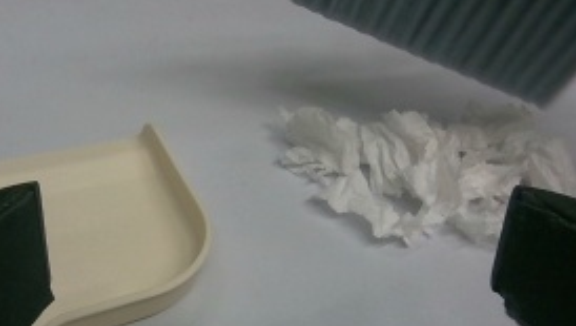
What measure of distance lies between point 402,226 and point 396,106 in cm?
12.2

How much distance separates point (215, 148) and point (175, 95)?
5.3 cm

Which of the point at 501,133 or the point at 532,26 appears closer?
the point at 532,26

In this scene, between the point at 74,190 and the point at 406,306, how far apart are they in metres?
0.155

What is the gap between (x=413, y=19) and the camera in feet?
0.779

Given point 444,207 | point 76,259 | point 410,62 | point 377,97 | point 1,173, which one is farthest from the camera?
point 410,62

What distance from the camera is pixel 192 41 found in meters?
0.339

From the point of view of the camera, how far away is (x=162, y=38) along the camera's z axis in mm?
330

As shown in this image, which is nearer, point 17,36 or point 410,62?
point 17,36

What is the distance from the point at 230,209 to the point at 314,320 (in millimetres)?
66

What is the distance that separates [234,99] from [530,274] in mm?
228

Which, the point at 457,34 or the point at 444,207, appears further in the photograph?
the point at 444,207

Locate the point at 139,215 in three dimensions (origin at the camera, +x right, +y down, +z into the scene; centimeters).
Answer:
(-6.7, 2.4, 19.7)

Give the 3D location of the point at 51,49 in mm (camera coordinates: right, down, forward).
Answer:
(-154, -75, 283)

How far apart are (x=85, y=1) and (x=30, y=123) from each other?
165 mm

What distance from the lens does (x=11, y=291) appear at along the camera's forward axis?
6.8cm

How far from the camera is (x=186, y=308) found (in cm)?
17.0

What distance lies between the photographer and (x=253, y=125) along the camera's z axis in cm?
27.5

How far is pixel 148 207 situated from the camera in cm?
20.2

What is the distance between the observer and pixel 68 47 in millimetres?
290

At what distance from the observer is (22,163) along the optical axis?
19.9 centimetres

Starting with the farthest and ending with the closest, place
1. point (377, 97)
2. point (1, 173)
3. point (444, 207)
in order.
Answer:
point (377, 97) > point (444, 207) > point (1, 173)

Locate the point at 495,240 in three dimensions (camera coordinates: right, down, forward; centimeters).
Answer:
(10.5, 4.1, 24.9)
